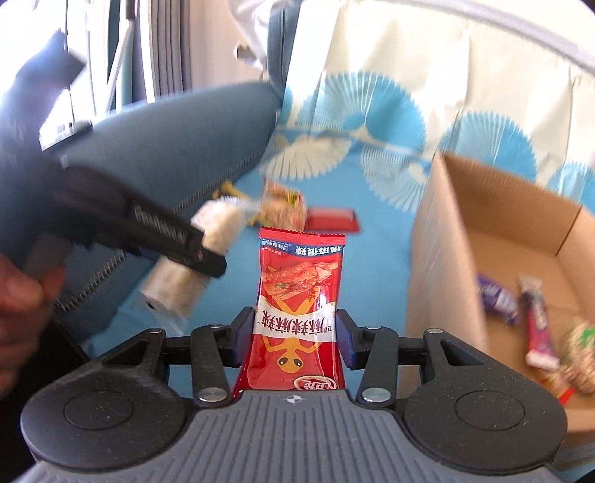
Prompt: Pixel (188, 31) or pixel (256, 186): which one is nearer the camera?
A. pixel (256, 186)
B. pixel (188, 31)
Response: A

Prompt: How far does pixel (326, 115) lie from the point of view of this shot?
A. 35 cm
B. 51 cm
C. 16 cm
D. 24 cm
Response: B

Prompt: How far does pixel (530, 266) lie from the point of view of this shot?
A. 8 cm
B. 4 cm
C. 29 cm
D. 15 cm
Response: C

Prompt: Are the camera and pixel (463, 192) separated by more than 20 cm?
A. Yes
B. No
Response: A

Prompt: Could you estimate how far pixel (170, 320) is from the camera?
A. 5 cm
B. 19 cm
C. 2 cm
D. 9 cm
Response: B

